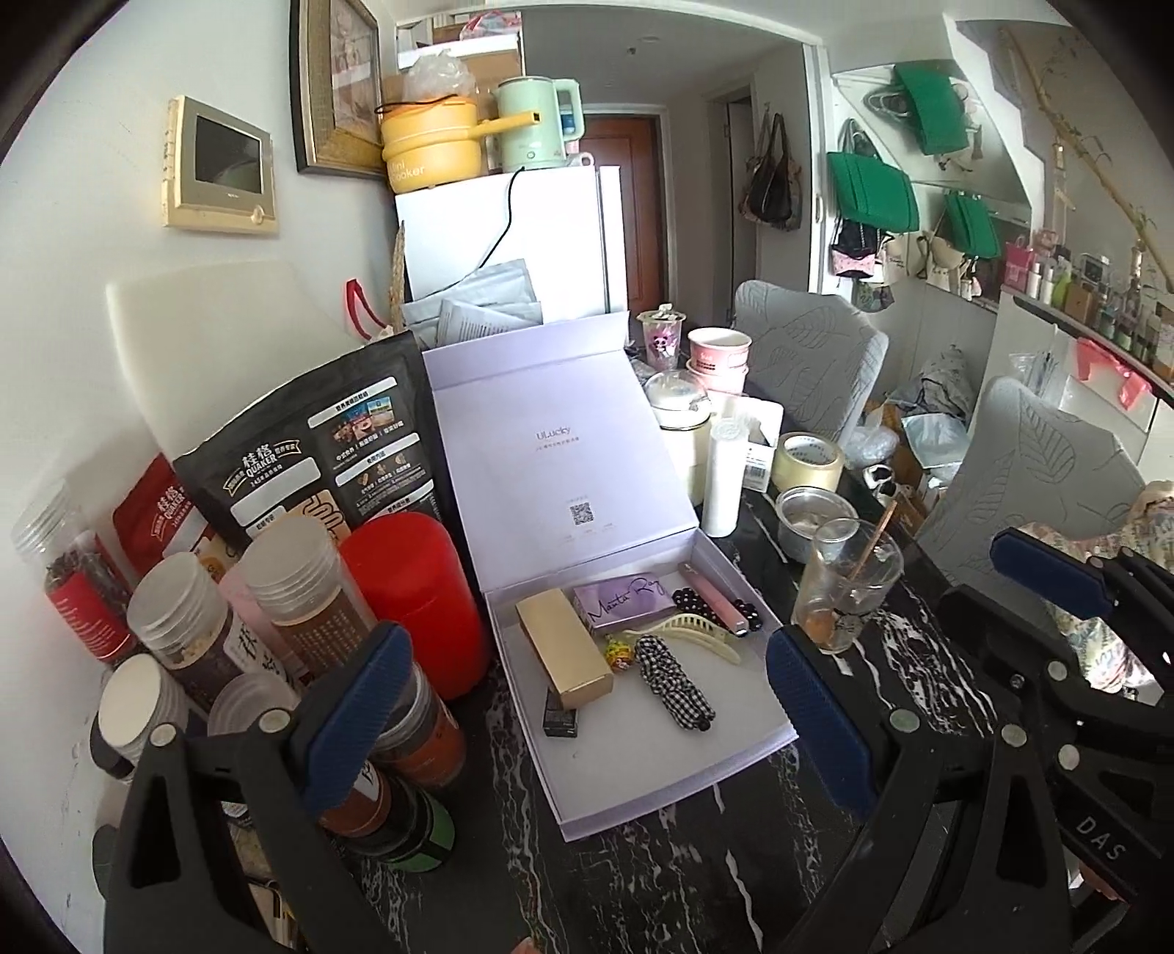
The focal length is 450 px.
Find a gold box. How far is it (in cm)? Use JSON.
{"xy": [566, 650], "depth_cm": 34.0}
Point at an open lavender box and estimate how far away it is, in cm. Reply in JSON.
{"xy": [705, 742], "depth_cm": 31.8}
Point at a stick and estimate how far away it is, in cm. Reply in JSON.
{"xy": [874, 539], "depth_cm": 34.3}
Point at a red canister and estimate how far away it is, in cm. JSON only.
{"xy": [419, 595], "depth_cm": 29.6}
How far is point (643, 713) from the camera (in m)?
0.34
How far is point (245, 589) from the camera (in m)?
0.23
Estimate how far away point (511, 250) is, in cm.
88.9
